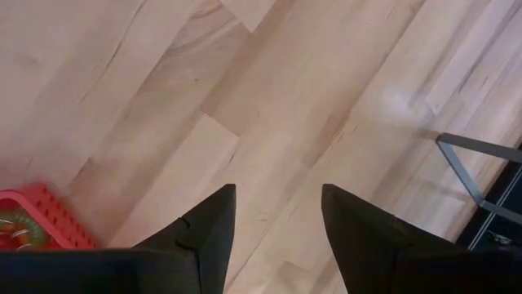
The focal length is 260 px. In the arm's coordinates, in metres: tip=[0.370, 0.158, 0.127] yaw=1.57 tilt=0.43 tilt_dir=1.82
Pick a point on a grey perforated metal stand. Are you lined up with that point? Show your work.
Grey perforated metal stand: pixel (449, 140)
Going straight down, the gripper lands at: (207, 133)
Error right in the picture ≈ 0.347 m
Error up in the picture ≈ -0.035 m
Picture right, in the arm's axes = (cos(yaw), sin(yaw)) = (cos(1.57), sin(1.57)) = (0.001, 1.000)
Picture up, in the arm's axes = (-sin(yaw), cos(yaw)) = (-1.000, 0.001)
Move = error right * picture right + error up * picture up = 0.347 * (0.001, 1.000) + (-0.035) * (-1.000, 0.001) = (0.035, 0.347) m
Target = tip + move = (0.370, 0.158) + (0.035, 0.347) = (0.405, 0.505) m
Distance to move = sqrt(0.035^2 + 0.347^2) = 0.349 m
Lined up (within 0.02 m)? 0.349 >= 0.02, so no
